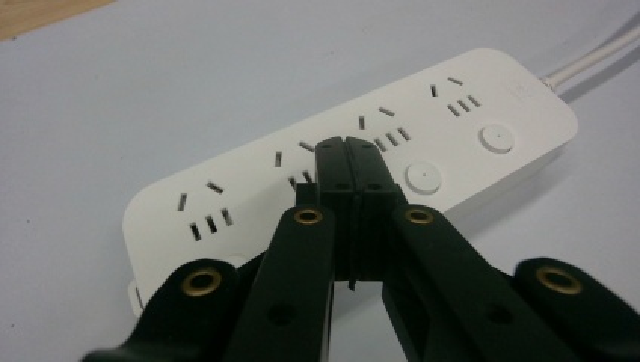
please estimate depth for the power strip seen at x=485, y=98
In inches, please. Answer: 6.3 inches
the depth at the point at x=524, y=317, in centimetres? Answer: 5.1 centimetres
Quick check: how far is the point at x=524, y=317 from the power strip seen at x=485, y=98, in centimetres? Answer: 13.4 centimetres
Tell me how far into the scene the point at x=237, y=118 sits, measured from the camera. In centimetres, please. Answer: 18.9 centimetres
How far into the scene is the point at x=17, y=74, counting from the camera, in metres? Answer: 0.205 metres
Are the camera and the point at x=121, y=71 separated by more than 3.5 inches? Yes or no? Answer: Yes
